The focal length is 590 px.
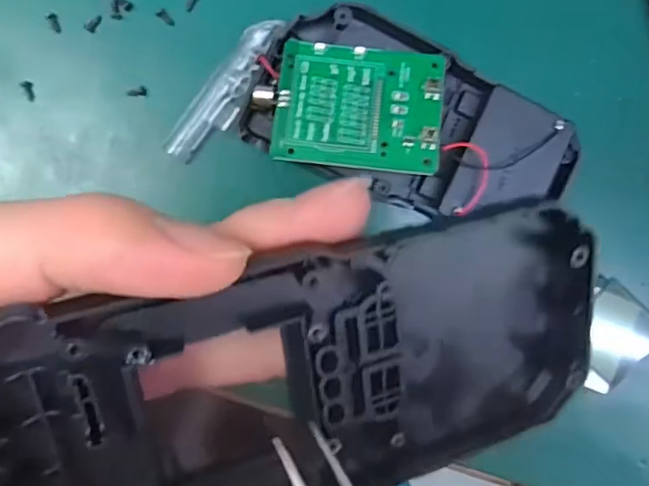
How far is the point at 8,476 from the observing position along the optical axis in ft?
0.316

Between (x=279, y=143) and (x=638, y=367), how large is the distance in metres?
0.165

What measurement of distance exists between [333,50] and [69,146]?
3.81 inches

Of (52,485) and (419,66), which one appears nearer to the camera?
(52,485)

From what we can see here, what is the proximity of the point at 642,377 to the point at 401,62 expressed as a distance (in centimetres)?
15.6

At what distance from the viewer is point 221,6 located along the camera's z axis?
0.208 meters

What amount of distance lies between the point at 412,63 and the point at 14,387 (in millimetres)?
159

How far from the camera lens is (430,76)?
202 millimetres

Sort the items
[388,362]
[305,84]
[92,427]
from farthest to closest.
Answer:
[305,84] → [388,362] → [92,427]

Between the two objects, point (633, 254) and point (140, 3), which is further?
point (633, 254)

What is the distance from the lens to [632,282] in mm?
233

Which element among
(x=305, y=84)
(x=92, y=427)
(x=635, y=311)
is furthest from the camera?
(x=635, y=311)

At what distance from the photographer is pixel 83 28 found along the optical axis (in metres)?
0.204

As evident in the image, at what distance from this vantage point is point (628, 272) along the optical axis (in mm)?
234

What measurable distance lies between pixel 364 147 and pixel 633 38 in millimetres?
117

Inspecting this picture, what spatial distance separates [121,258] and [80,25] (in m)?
0.150

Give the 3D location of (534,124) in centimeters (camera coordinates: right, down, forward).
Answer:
(7.5, -4.3, 21.1)

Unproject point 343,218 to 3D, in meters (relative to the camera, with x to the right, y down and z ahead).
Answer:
(0.004, -0.005, 0.110)

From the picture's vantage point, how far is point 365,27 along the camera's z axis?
0.697 ft

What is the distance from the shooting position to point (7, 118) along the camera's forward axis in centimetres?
20.1

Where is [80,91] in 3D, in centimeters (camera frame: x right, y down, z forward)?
(-8.5, -5.3, 20.5)

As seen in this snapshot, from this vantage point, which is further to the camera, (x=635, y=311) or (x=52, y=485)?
(x=635, y=311)

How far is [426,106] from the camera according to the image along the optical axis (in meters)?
0.200
